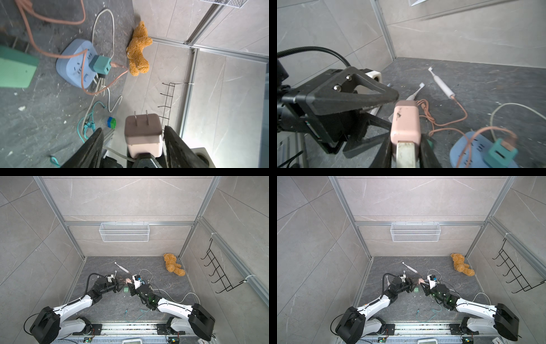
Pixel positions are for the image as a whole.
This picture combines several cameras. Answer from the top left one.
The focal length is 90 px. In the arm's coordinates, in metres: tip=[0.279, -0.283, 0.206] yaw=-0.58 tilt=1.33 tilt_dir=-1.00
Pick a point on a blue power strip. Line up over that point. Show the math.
Blue power strip: at (68, 64)
Where the gripper would land: (132, 132)
Gap right in the picture ≈ 0.084 m (measured in the arm's xy plane; from this camera angle, the point appears left of the landing spot)
Gap up in the picture ≈ -0.018 m (measured in the arm's xy plane; from this camera angle, the point appears above the landing spot)
Picture right, in the arm's axes = (cos(yaw), sin(yaw)) = (cos(-0.58), sin(-0.58)) = (0.836, -0.548)
Picture up, in the arm's axes = (-sin(yaw), cos(yaw)) = (0.548, 0.836)
Move = gap right × picture right + gap up × picture up = 0.084 × (0.836, -0.548) + (-0.018) × (0.548, 0.836) = (0.060, -0.061) m
Goal = tip + move = (0.279, -0.283) + (0.060, -0.061) = (0.339, -0.344) m
Distance to move = √(0.060² + (-0.061)²) = 0.086 m
Already lined up (within 0.02 m)? 0.086 ≥ 0.02, so no
